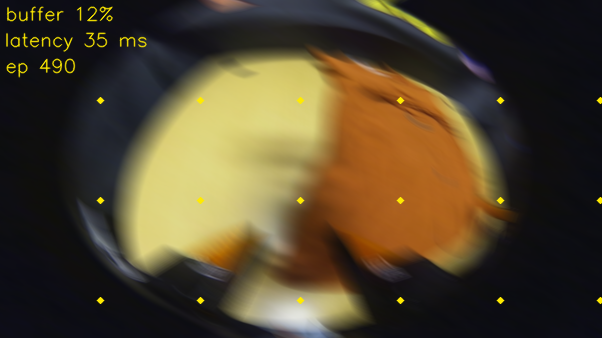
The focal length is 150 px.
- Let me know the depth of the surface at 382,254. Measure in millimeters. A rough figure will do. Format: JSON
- {"estimate_mm": 83}
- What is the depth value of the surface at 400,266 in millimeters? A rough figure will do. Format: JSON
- {"estimate_mm": 57}
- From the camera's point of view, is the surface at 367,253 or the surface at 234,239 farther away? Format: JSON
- {"estimate": "surface at 234,239"}
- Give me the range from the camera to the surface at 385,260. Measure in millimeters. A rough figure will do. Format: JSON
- {"estimate_mm": 75}
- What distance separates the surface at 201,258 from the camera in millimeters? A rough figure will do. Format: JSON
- {"estimate_mm": 70}
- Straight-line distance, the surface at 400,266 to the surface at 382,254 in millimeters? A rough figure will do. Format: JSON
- {"estimate_mm": 27}
